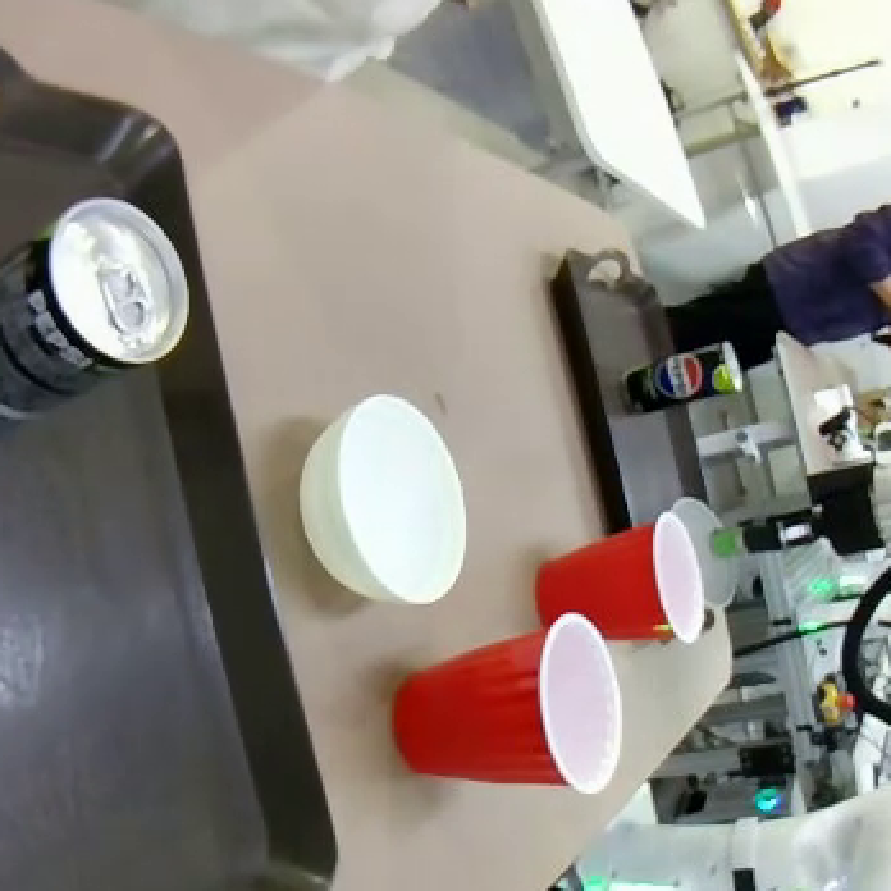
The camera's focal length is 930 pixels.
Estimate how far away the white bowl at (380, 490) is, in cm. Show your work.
Physical size ≈ 10.8 cm
Endpoints: (382, 395), (382, 600)
Size in pixels = 600 - 395 = 205 px
Distance from the camera = focal length * physical size / size in pixels = 930 * 10.8 / 205 = 49.0 cm
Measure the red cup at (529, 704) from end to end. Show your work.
Physical size ≈ 12.9 cm
Endpoints: (395, 704), (620, 704)
Size in pixels = 620 - 395 = 225 px
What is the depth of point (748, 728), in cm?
311.8
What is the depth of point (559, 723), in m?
0.500
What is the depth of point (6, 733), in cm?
30.9
